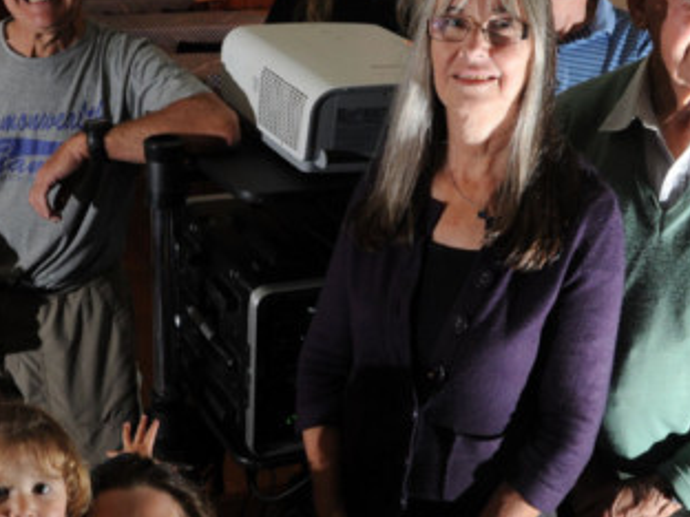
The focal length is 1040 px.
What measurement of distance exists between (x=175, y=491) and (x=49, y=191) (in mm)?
732

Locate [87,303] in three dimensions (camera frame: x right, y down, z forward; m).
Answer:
(-0.57, 0.10, 2.28)

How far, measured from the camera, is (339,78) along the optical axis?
1567 millimetres

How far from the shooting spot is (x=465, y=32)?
4.58 feet

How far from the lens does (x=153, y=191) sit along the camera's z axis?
1.63 meters

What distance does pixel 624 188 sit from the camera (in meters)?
1.65

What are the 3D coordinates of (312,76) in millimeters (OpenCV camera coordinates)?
(-50, -277, 1580)

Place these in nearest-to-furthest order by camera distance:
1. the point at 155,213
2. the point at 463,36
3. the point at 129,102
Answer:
the point at 463,36
the point at 155,213
the point at 129,102

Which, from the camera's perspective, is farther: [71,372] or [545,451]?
[71,372]

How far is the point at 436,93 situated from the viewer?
1490mm

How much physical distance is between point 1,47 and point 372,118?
0.99m

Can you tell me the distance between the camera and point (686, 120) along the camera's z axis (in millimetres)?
1627

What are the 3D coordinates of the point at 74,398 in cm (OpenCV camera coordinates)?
(-62, 32, 235)

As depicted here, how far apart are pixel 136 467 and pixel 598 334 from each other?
0.67 m

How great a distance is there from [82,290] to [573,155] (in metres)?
1.22

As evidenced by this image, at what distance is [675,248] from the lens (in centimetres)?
160

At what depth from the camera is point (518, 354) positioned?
1.45m

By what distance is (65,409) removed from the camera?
7.69 ft

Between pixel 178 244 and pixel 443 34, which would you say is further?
pixel 178 244

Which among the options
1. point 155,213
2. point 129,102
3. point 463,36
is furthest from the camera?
point 129,102

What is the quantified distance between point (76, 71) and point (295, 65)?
74 centimetres

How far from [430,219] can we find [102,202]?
957 millimetres
